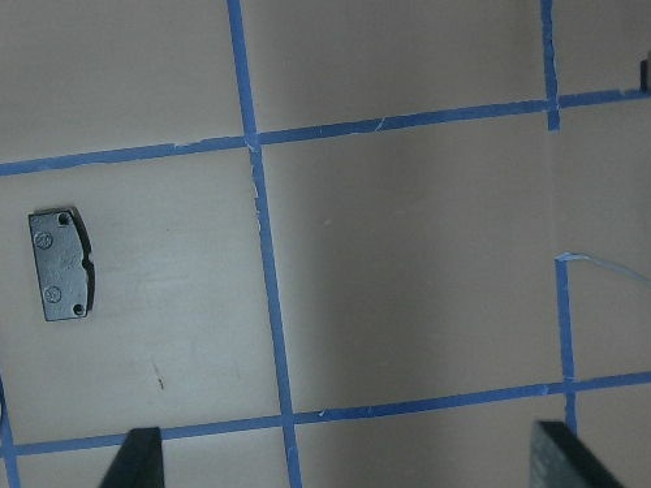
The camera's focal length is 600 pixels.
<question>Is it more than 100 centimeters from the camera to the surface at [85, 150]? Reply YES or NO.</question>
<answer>NO.</answer>
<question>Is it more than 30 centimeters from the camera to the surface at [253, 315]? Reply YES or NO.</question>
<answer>YES.</answer>
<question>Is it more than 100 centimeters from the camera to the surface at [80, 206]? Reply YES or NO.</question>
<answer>NO.</answer>
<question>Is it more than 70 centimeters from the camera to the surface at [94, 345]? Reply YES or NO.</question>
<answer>NO.</answer>
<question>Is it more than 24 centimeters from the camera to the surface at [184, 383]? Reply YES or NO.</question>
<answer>YES.</answer>
